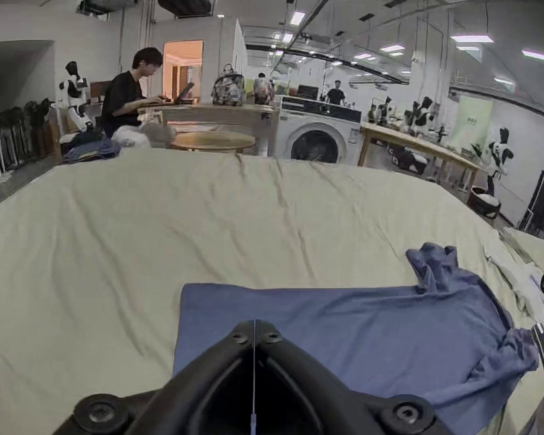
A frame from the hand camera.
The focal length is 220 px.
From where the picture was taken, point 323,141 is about 150.0 centimeters away.
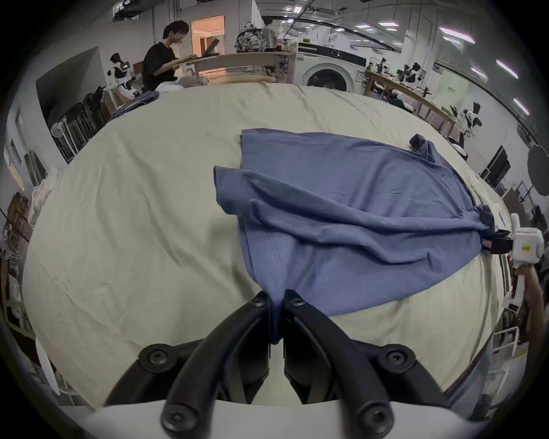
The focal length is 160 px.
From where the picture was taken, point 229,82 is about 116.0 centimeters away.
